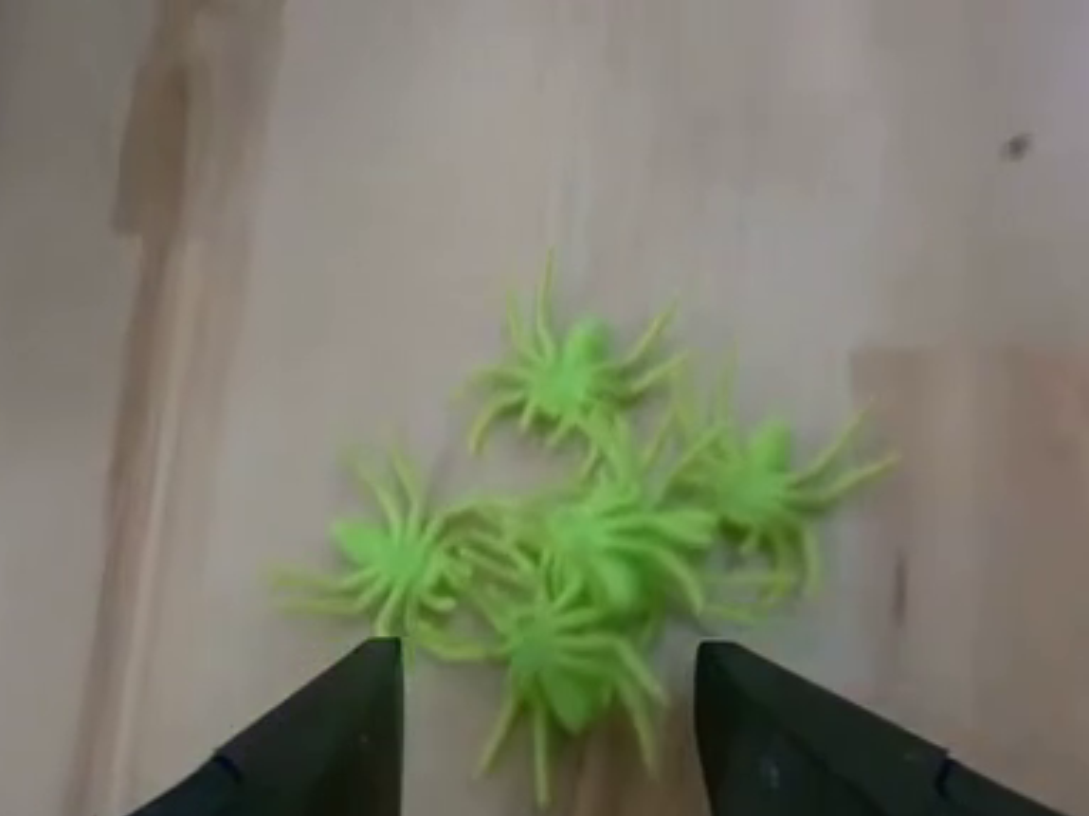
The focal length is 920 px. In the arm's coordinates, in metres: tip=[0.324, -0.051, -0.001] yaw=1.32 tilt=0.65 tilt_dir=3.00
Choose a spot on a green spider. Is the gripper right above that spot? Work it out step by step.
Green spider: at (399, 587)
Spot straight below the gripper: (553, 687)
Gap right in the picture ≈ -0.020 m
Gap up in the picture ≈ 0.013 m
Picture right, in the arm's axes = (cos(yaw), sin(yaw)) = (cos(1.32), sin(1.32)) = (0.248, 0.969)
Picture up, in the arm's axes = (-sin(yaw), cos(yaw)) = (-0.969, 0.248)
Move = gap right × picture right + gap up × picture up = -0.020 × (0.248, 0.969) + 0.013 × (-0.969, 0.248) = (-0.018, -0.016) m
New position = tip + move = (0.324, -0.051) + (-0.018, -0.016) = (0.306, -0.067) m
Distance to move = √((-0.018)² + (-0.016)²) = 0.024 m
Lined up (within 0.02 m)? 0.024 ≥ 0.02, so no
